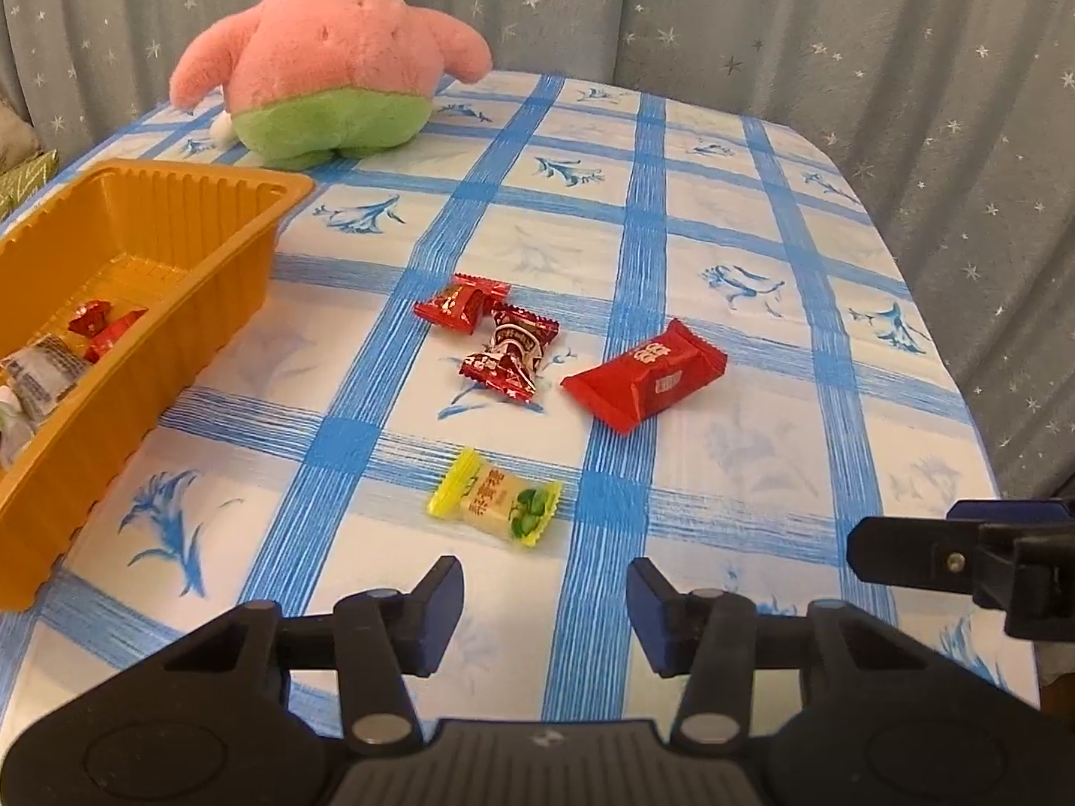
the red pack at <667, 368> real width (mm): 30
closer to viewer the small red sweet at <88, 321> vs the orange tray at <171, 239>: small red sweet
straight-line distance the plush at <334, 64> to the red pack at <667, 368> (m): 0.29
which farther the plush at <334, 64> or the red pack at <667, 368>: plush
